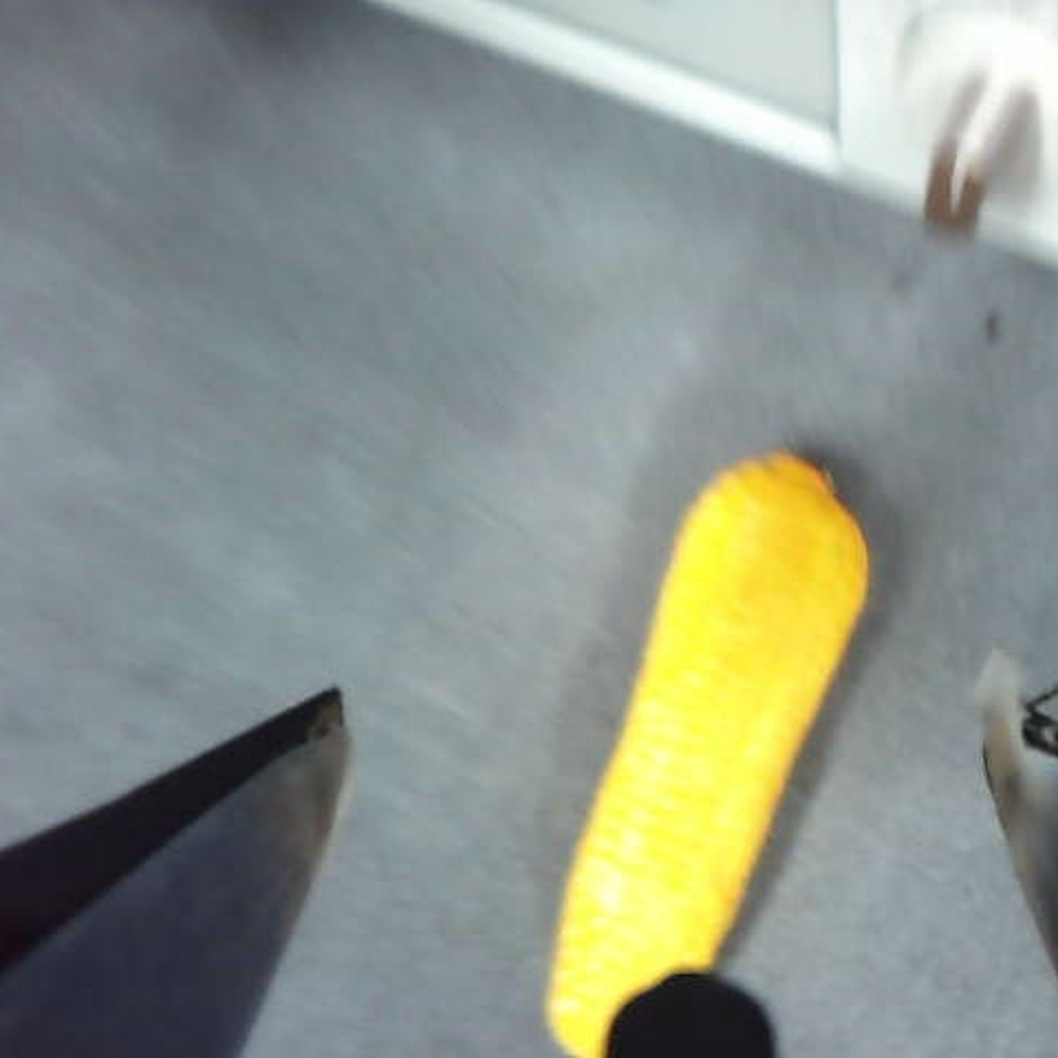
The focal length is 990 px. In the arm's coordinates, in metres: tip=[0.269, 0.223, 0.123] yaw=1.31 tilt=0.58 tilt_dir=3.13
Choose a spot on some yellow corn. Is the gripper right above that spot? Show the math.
Yellow corn: pixel (768, 574)
Spot straight below the gripper: (732, 716)
Gap right in the image ~ 0.008 m
Gap up in the image ~ 0.030 m
Image right, in the arm's axes = (cos(yaw), sin(yaw)) = (cos(1.31), sin(1.31)) = (0.258, 0.966)
Image up, in the arm's axes = (-sin(yaw), cos(yaw)) = (-0.966, 0.258)
Move = gap right * image right + gap up * image up = 0.008 * (0.258, 0.966) + 0.030 * (-0.966, 0.258) = (-0.027, 0.015) m
Target = tip + move = (0.269, 0.223) + (-0.027, 0.015) = (0.242, 0.238) m
Length of the move = sqrt((-0.027)**2 + 0.015**2) = 0.031 m
Lined up (within 0.02 m)? 0.031 >= 0.02, so no
